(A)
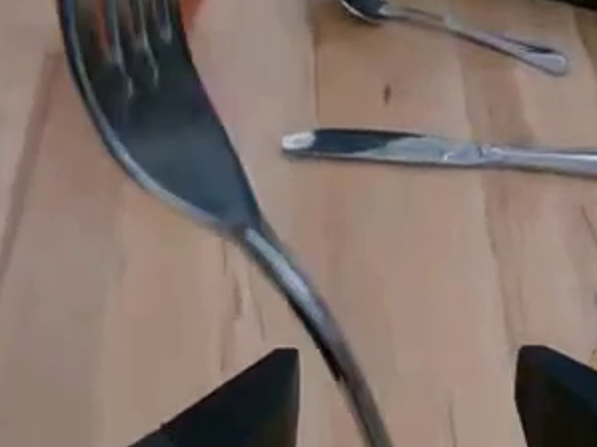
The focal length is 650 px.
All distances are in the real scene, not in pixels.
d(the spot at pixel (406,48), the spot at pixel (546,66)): 95 mm.
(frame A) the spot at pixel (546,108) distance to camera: 384 mm.
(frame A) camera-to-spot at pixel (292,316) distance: 276 mm.
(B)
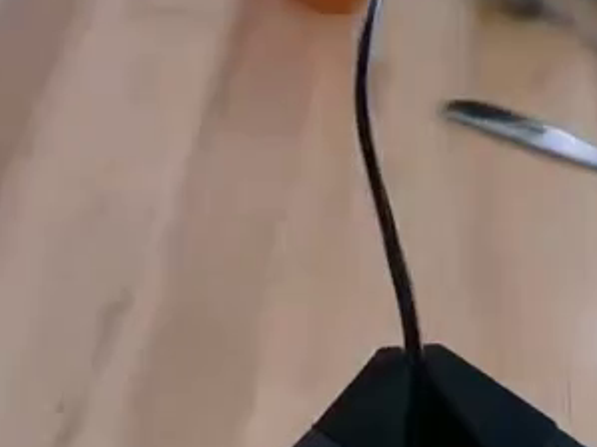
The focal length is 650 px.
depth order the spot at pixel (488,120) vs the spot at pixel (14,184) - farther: The spot at pixel (488,120).
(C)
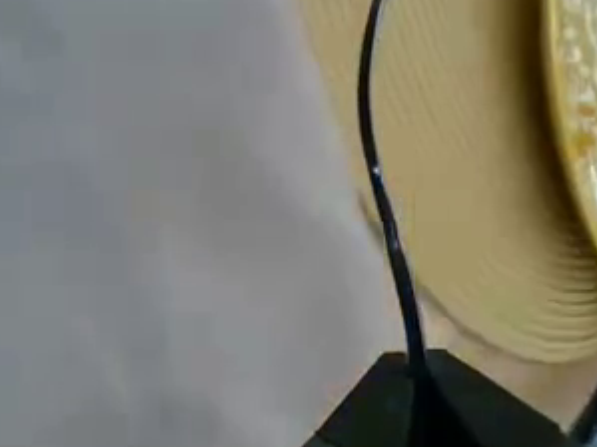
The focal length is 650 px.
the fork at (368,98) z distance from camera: 179 mm.
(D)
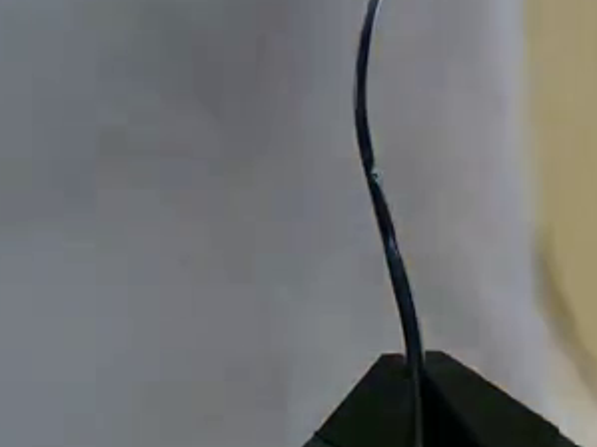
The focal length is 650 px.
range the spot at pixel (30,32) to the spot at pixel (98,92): 13 mm.
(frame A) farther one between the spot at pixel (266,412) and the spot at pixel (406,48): The spot at pixel (406,48).
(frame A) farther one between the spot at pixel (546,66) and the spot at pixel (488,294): The spot at pixel (546,66).
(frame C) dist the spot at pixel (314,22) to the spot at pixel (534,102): 118 mm.
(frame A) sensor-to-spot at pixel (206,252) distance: 283 mm.
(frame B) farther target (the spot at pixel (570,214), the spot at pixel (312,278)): The spot at pixel (570,214).
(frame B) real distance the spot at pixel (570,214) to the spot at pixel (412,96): 106 mm.
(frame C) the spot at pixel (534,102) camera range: 250 mm.
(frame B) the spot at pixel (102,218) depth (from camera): 243 mm.
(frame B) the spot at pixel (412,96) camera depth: 330 mm.
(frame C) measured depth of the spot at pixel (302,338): 168 mm.
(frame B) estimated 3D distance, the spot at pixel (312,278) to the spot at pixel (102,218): 83 mm.
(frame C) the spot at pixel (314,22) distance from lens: 172 mm.
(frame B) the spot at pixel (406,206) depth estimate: 297 mm.
